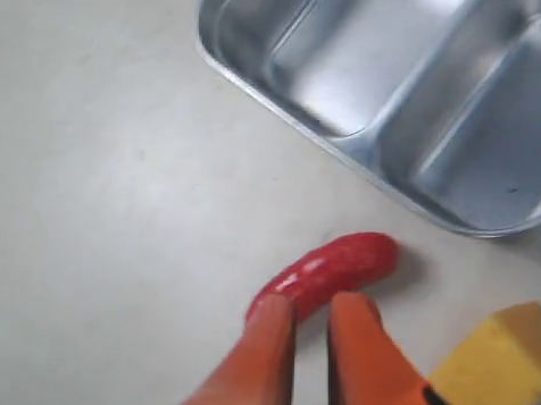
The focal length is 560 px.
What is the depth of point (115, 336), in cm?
34.9
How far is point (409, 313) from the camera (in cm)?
28.2
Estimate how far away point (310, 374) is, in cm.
29.3
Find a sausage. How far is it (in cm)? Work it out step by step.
Position in the image: (336, 266)
Opposite edges: (307, 253), (330, 296)
Span in pixels = √((330 - 307)² + (296 - 253)²) = 49 px
True span ≈ 2.5 cm
Distance from the camera = focal length · true span / span in pixels = 560 · 2.5 / 49 = 28.6 cm
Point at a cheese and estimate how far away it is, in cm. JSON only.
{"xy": [502, 368], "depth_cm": 22.5}
